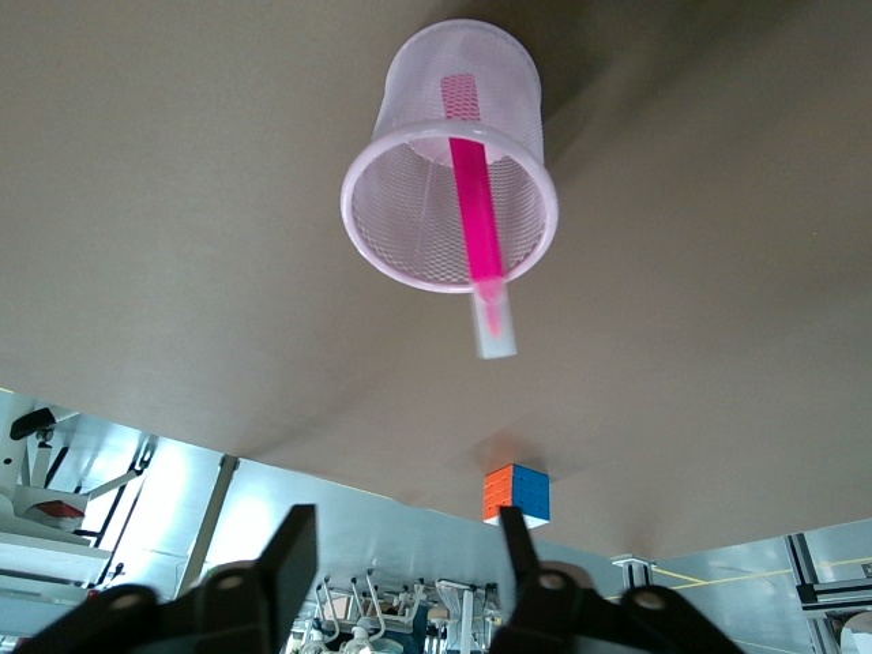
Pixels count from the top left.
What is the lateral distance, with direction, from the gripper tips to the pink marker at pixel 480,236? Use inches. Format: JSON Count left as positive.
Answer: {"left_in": -1.1}
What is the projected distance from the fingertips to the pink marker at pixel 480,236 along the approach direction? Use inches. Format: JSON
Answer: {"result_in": 3.1}
